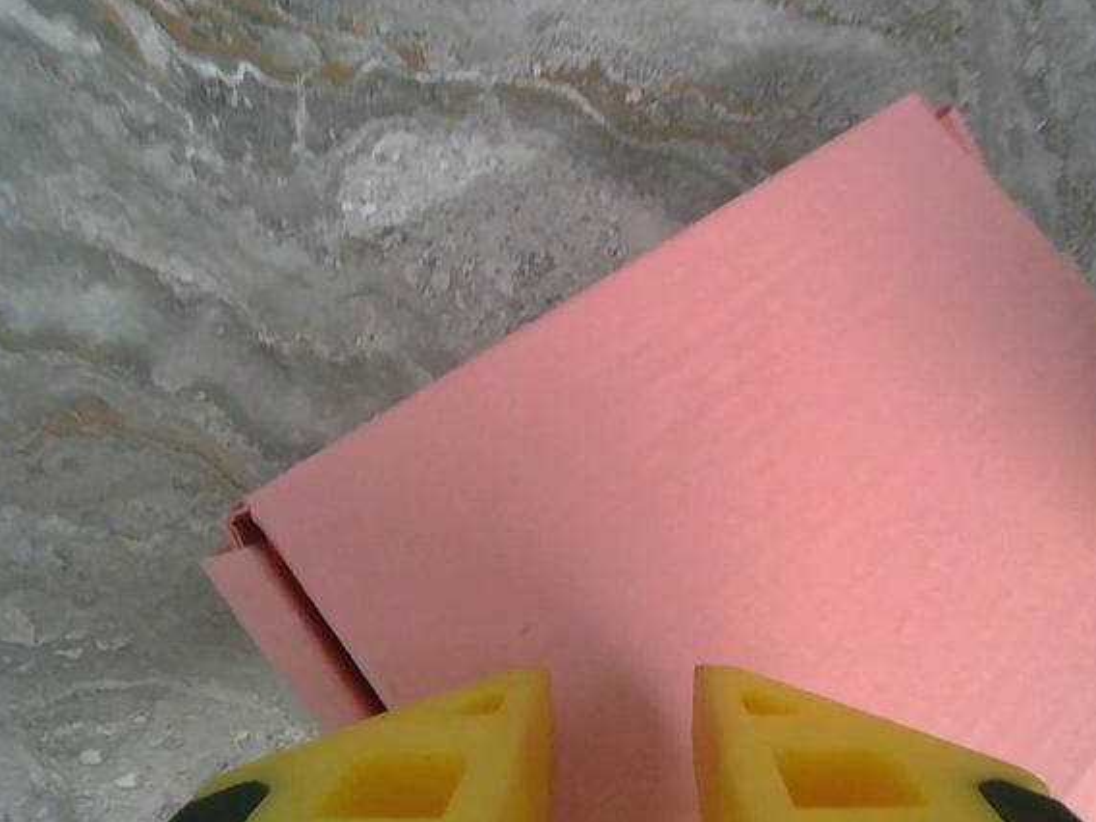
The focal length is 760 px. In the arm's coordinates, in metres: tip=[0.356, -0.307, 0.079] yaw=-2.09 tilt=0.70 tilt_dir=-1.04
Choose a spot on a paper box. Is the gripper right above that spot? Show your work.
Paper box: pixel (755, 406)
Where the gripper would land: (606, 703)
Error right in the image ~ 0.025 m
Error up in the image ~ 0.041 m
Image right, in the arm's axes = (cos(yaw), sin(yaw)) = (cos(-2.09), sin(-2.09)) = (-0.496, -0.868)
Image up, in the arm's axes = (-sin(yaw), cos(yaw)) = (0.868, -0.496)
Move = error right * image right + error up * image up = 0.025 * (-0.496, -0.868) + 0.041 * (0.868, -0.496) = (0.023, -0.042) m
New position = tip + move = (0.356, -0.307) + (0.023, -0.042) = (0.379, -0.349) m
Distance to move = sqrt(0.023**2 + (-0.042)**2) = 0.048 m
Lined up (within 0.02 m)? 0.048 >= 0.02, so no
